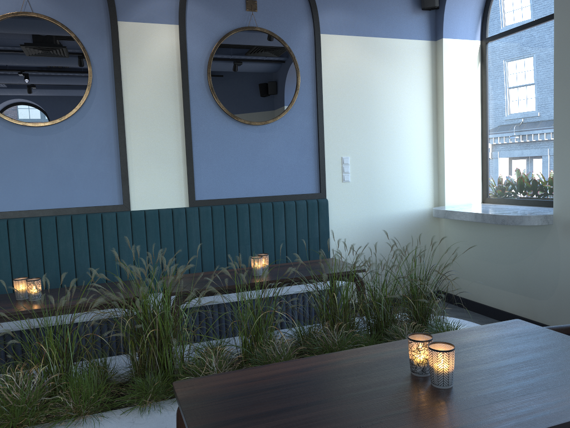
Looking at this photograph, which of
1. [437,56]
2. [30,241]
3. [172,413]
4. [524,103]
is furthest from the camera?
[437,56]

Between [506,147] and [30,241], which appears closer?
[30,241]

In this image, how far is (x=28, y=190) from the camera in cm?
383

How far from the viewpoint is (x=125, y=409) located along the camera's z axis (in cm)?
203

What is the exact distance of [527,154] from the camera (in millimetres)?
4667

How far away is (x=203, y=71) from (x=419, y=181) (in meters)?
2.41

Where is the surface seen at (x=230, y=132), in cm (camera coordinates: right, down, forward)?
(-48, -71, 435)

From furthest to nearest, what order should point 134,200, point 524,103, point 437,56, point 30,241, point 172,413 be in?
1. point 437,56
2. point 524,103
3. point 134,200
4. point 30,241
5. point 172,413

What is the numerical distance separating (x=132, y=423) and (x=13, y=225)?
2.46 metres

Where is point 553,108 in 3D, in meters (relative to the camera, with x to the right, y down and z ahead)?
(2.37, -0.93, 4.37)

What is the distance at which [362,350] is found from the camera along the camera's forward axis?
1804 mm

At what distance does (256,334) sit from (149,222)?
6.83ft

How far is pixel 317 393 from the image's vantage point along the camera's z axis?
4.81 ft

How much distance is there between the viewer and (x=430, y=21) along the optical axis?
4995mm

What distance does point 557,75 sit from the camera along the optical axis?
12.3 ft

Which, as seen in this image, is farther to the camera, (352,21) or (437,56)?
(437,56)

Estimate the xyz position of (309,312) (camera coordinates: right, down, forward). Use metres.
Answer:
(0.20, 0.82, 4.12)

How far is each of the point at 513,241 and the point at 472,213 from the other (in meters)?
0.42

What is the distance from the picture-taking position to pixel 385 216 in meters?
4.96

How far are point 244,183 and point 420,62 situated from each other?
2.21 meters

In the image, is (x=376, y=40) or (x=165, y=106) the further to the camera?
(x=376, y=40)

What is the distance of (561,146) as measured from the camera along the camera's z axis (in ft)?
12.3

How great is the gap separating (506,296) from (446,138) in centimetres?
167
